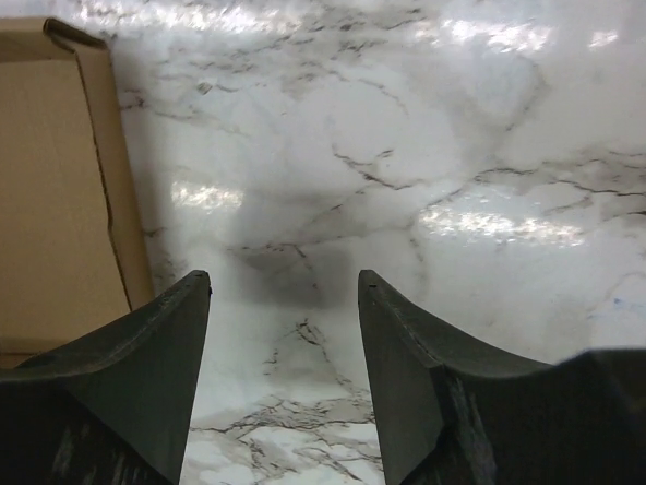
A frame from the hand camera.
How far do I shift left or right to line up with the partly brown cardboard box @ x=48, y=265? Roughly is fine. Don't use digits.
left: ten centimetres
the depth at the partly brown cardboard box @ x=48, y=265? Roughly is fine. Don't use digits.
eighteen centimetres
